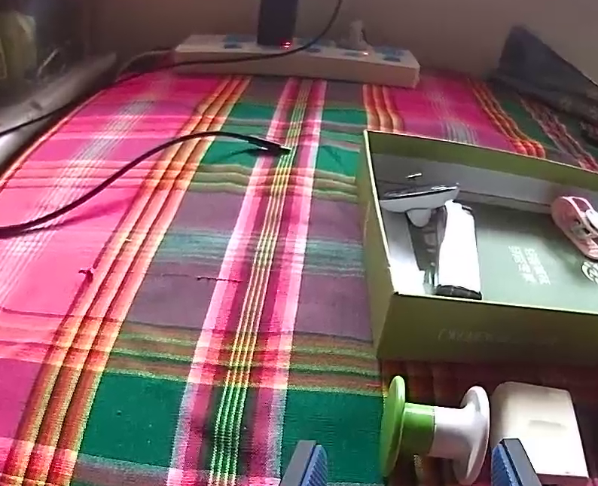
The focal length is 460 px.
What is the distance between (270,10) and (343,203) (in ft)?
0.945

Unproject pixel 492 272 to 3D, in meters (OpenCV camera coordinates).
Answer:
(0.101, 0.014, 0.228)

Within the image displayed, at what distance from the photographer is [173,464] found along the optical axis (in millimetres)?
144

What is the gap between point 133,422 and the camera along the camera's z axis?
0.511ft

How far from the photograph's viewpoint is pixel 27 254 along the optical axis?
227 millimetres

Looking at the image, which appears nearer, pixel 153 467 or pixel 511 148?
pixel 153 467

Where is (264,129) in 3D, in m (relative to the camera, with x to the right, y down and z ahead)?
(-0.028, -0.087, 0.348)

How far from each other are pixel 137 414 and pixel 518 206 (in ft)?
0.841

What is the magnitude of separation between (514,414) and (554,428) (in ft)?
0.054

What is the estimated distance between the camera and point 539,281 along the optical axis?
0.741ft

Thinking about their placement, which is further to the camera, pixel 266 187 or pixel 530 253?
pixel 266 187

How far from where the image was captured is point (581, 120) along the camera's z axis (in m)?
0.492

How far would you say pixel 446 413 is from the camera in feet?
0.445

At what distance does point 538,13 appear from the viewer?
490 mm

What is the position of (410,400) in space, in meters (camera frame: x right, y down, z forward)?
(0.042, 0.060, 0.166)

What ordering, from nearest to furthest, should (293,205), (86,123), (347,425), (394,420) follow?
(394,420), (347,425), (293,205), (86,123)

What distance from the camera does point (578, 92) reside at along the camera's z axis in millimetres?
491

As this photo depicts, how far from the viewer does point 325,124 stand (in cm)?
35.7

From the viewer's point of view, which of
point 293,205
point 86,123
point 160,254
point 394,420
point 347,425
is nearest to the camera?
point 394,420

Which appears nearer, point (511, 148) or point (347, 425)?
point (347, 425)

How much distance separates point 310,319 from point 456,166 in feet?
0.490

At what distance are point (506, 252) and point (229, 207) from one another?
159 mm

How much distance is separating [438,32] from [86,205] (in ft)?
1.515
